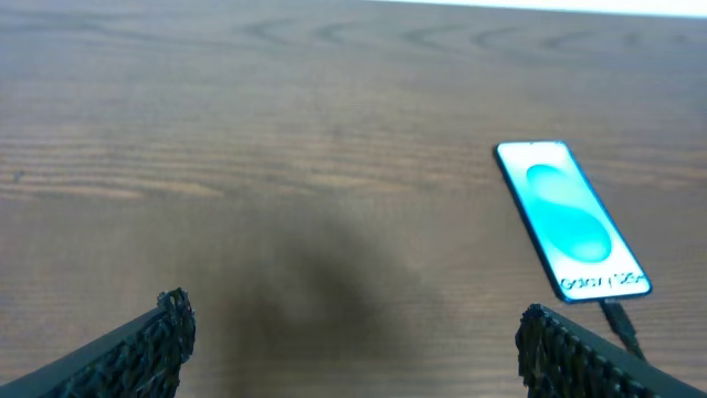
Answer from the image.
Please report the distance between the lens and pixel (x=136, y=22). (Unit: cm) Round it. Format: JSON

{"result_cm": 42}

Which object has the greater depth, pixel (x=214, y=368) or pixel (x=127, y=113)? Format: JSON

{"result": "pixel (x=127, y=113)"}

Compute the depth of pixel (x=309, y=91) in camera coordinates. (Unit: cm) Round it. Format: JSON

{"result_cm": 38}

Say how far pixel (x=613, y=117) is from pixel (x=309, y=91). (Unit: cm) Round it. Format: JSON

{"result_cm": 34}

